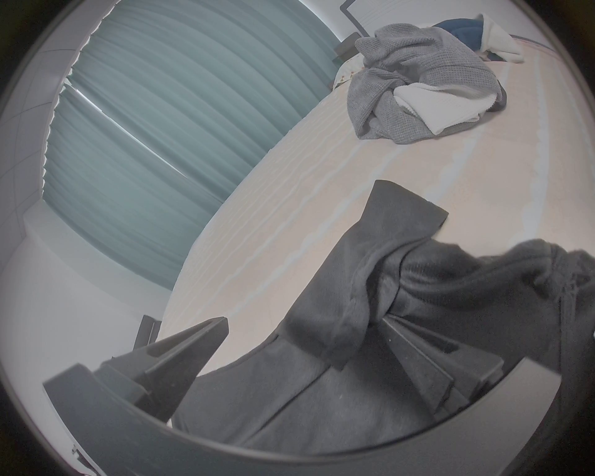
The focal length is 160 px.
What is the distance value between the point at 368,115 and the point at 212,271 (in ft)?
1.595

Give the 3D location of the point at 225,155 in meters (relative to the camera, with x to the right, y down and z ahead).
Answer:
(-0.568, -0.656, 1.123)

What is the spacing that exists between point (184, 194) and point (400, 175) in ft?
5.141

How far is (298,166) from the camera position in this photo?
0.362 metres

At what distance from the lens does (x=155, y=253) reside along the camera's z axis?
1.468 m

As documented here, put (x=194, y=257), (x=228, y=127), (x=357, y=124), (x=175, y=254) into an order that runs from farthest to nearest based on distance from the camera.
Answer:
(x=175, y=254) > (x=228, y=127) > (x=194, y=257) > (x=357, y=124)

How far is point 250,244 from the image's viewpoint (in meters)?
0.310

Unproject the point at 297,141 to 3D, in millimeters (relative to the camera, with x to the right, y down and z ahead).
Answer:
(3, -357, 539)

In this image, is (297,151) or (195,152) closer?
(297,151)

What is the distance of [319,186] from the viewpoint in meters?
0.243

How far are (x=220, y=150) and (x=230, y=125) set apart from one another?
211mm

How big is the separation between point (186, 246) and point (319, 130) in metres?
1.717

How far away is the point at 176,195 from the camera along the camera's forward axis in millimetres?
1197

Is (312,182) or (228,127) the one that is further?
(228,127)

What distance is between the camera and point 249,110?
38.28 inches

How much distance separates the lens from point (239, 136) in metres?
1.069

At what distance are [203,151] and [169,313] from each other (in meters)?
1.147

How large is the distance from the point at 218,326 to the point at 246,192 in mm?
627

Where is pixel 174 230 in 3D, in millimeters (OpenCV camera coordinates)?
(-1229, -76, 1376)

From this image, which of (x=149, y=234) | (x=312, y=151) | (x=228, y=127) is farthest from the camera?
(x=149, y=234)

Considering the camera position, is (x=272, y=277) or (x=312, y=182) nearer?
(x=272, y=277)

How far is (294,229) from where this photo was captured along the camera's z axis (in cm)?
22.5

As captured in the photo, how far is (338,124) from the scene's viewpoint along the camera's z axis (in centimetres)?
35.4
